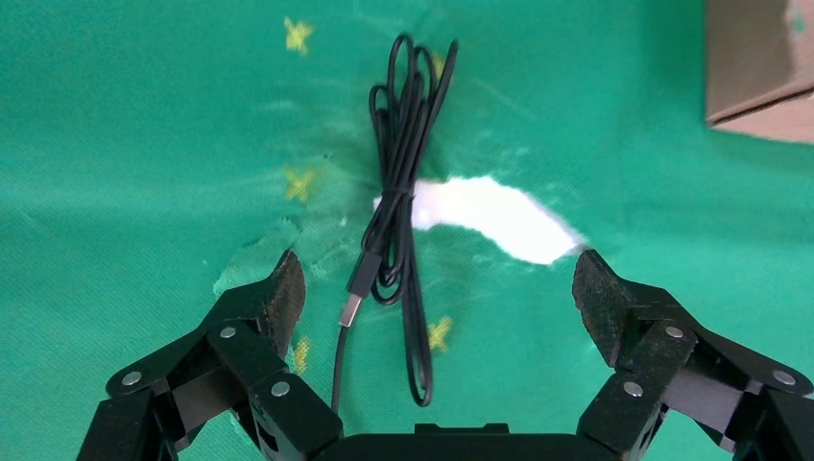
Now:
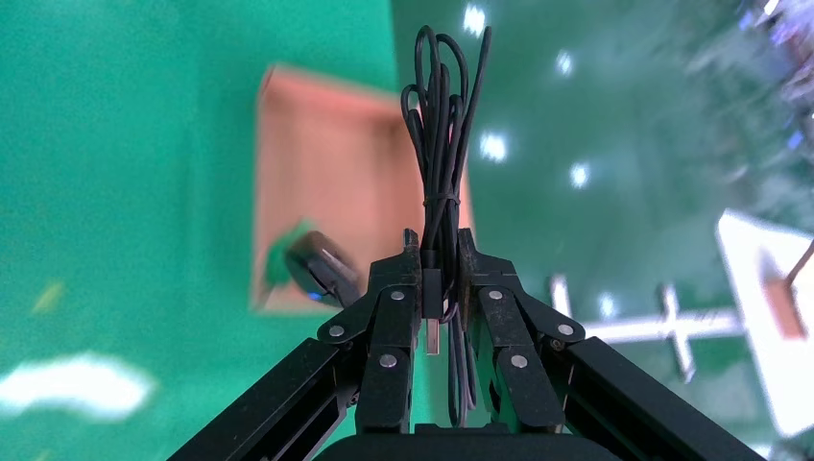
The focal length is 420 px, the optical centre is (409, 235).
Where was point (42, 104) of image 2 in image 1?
out of view
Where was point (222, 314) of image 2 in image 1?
[630, 118]
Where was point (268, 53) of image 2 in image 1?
out of view
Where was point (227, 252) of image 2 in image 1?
[634, 20]
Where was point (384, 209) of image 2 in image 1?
out of view
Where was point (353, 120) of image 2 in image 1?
out of view
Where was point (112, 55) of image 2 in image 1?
out of view
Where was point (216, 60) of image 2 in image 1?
out of view
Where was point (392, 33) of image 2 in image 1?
out of view
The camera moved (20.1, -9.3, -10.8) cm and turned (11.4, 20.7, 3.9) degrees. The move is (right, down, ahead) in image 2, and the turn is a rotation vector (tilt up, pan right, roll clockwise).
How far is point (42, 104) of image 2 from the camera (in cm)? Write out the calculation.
Match in image 1: out of view, so can't triangulate
Depth ≈ 35.3 cm
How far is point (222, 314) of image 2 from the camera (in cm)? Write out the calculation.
Match in image 1: (630, 118)
Lens distortion: small
With the camera's turn undone = (630, 118) rotated by (-11.4, -20.7, -3.9) degrees = (452, 205)
Shift in x = 452 − 222 = 230 px
Pixels from centre = 452 − 409 = 43 px
Depth = (focal length × move right − pixels from centre × move ahead) / shift = (420 × 20.1 − 43 × (-10.8)) / 230 = (8442 − (-464.4)) / 230 = 8906.4 / 230 = 38.7 cm
